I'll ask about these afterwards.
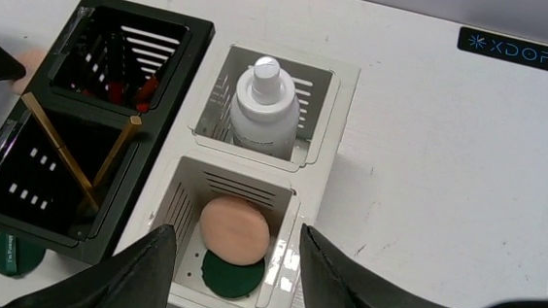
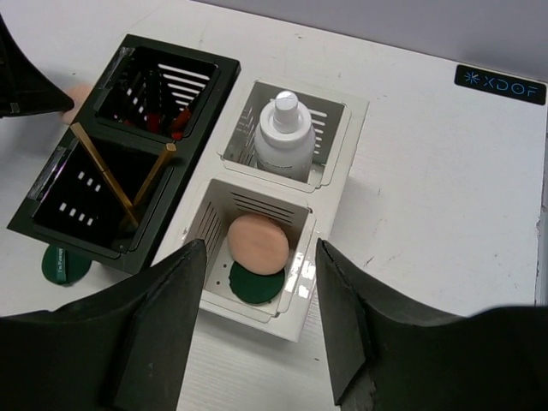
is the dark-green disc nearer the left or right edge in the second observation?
left

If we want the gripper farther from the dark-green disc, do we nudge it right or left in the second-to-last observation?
right

